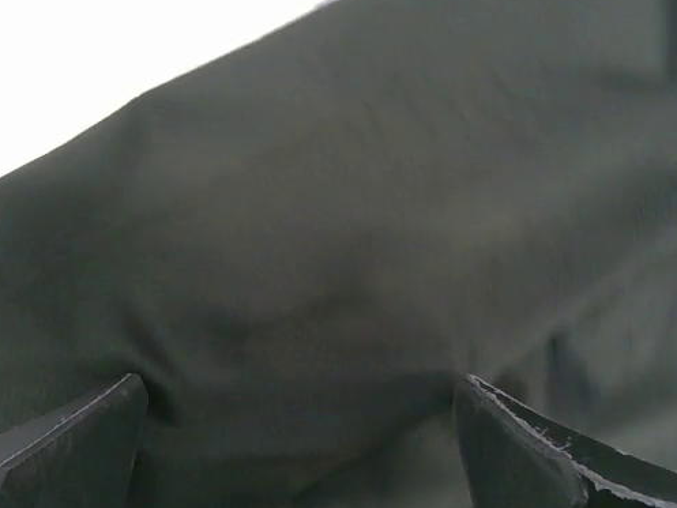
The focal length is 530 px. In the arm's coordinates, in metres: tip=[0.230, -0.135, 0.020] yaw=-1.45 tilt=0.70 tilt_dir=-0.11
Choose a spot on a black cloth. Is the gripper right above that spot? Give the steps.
Black cloth: pixel (478, 172)
Going straight down, the gripper lands at: (295, 383)
Offset right in the picture ≈ 0.055 m
Offset up in the picture ≈ 0.060 m
Picture right, in the arm's axes = (cos(yaw), sin(yaw)) = (cos(-1.45), sin(-1.45)) = (0.121, -0.993)
Picture up, in the arm's axes = (-sin(yaw), cos(yaw)) = (0.993, 0.121)
Move = offset right × picture right + offset up × picture up = 0.055 × (0.121, -0.993) + 0.060 × (0.993, 0.121) = (0.066, -0.047) m
Goal = tip + move = (0.230, -0.135) + (0.066, -0.047) = (0.296, -0.182) m
Length of the move = √(0.066² + (-0.047)²) = 0.081 m
Lined up (within 0.02 m)? 0.081 ≥ 0.02, so no
